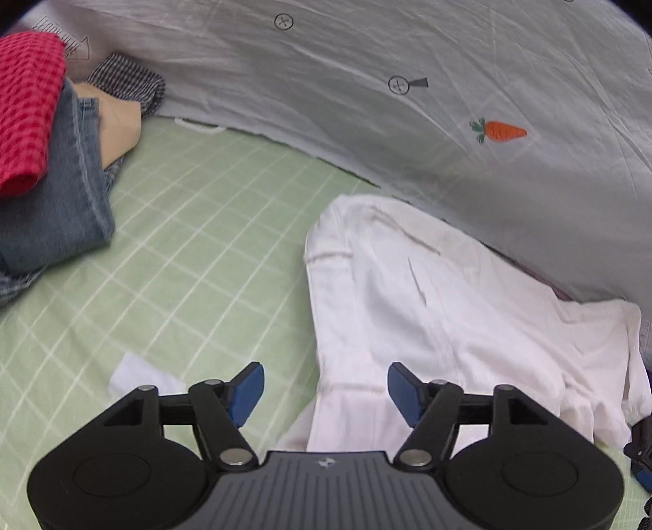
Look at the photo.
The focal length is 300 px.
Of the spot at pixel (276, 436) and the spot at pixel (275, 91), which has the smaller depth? The spot at pixel (276, 436).
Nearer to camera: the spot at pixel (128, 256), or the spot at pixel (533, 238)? The spot at pixel (128, 256).
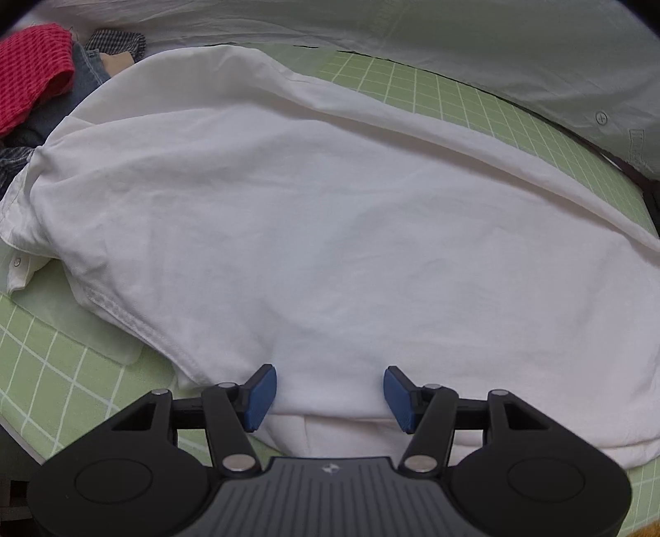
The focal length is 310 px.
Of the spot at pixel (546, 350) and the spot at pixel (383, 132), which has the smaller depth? The spot at pixel (546, 350).
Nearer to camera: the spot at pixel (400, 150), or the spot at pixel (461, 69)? The spot at pixel (400, 150).
